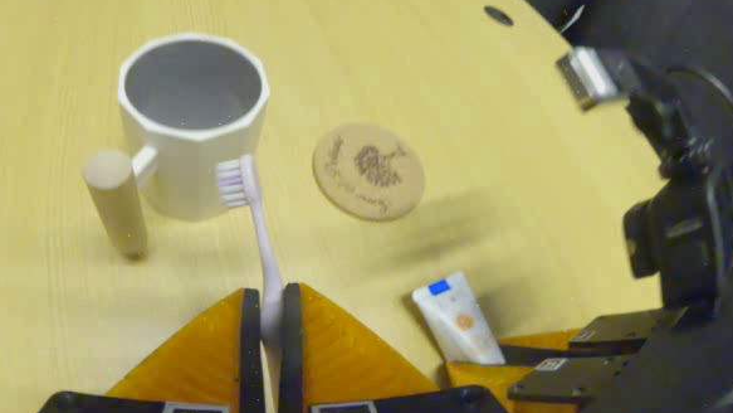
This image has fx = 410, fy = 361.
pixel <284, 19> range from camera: 16 inches
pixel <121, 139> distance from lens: 10 inches
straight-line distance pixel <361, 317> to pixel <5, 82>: 15 inches
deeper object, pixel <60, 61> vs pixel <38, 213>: pixel <60, 61>
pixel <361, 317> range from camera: 10 inches
